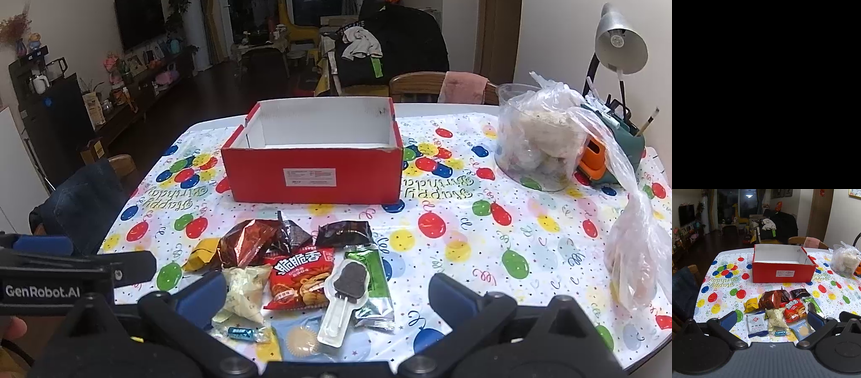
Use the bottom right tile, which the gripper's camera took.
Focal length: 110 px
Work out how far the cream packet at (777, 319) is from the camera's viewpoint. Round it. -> 31 cm
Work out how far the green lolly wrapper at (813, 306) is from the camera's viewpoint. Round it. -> 36 cm
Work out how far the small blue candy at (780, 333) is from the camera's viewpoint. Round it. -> 31 cm
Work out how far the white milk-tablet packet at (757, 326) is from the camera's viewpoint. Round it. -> 32 cm
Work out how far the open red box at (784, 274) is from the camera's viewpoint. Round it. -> 47 cm
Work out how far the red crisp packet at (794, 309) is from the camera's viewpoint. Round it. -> 36 cm
